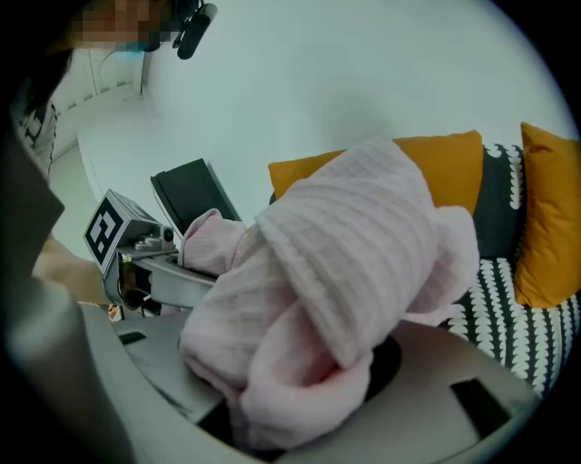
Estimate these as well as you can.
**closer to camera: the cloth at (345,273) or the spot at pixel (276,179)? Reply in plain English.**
In the comparison between the cloth at (345,273) and the spot at pixel (276,179), the closer to the camera is the cloth at (345,273).

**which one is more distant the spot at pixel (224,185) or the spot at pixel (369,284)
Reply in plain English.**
Comparing how far the spot at pixel (224,185) and the spot at pixel (369,284) are from the camera, the farther is the spot at pixel (224,185).

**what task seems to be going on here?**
picking up or moving a pink cloth

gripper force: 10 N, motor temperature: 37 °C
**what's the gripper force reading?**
it's 10 N

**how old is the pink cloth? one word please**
unknown

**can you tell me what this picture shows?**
a fisheye view of a bunched-up pink cloth at a gripper, with mustard cushions and black and white patterned fabric behind it against a pale wall.

